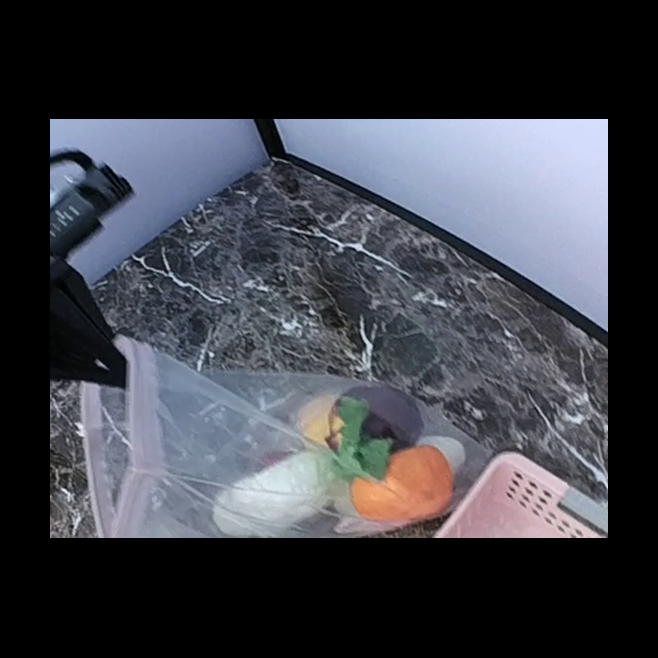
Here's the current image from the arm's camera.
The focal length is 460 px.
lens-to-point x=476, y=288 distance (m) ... 0.563
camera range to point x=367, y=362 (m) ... 0.533
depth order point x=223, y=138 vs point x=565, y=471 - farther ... point x=223, y=138
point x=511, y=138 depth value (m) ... 0.451
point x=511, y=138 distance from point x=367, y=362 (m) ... 0.305
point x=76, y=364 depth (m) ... 0.262
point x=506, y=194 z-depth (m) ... 0.512
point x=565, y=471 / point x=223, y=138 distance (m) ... 0.823
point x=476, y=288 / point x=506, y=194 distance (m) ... 0.125
